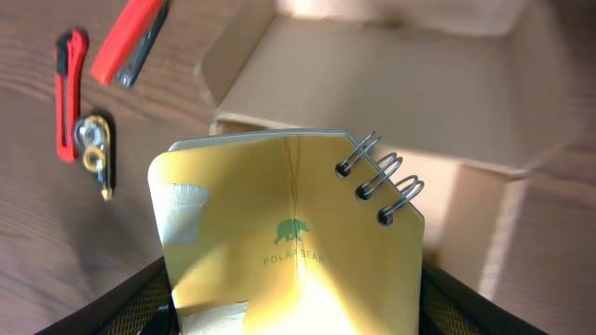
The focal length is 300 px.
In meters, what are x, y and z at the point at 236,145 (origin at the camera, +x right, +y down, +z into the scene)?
(-0.016, -0.006, 0.081)

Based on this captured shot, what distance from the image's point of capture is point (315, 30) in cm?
25.8

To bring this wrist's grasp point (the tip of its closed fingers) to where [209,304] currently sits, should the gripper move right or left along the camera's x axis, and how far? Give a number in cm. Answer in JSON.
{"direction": "left", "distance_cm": 2.3}

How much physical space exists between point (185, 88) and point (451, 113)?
251 millimetres

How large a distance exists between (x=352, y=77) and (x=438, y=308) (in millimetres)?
178

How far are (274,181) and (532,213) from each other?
27.2 cm

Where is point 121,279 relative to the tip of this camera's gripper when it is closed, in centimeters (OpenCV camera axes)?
(-21.0, 10.2, 26.7)

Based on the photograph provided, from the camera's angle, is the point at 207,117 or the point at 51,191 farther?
the point at 51,191

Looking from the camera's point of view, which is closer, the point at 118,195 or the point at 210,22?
the point at 210,22

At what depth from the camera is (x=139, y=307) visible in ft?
0.21

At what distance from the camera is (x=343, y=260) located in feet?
0.26

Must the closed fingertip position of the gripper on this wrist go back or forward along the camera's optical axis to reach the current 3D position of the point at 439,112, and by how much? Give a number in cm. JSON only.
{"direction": "forward", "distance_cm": 10.0}

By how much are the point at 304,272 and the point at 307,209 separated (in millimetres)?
18

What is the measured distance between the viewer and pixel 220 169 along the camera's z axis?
0.08 meters

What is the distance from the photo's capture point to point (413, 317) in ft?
0.25

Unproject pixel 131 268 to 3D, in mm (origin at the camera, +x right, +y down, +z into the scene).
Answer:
(-194, 122, 356)

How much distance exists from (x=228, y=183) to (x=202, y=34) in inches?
10.70

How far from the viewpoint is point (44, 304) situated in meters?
0.40

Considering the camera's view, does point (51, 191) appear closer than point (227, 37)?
No

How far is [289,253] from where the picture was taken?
86mm

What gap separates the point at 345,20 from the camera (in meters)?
0.27

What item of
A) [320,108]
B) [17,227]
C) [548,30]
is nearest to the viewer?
[320,108]

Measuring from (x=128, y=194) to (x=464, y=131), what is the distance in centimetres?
34.0

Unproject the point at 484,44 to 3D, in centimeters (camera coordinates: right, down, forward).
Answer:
(15.4, -9.9, 24.3)

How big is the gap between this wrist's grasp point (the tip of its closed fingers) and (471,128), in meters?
0.15

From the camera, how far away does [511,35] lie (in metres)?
0.24

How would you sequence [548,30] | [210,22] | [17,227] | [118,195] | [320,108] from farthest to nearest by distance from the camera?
[17,227], [118,195], [210,22], [548,30], [320,108]
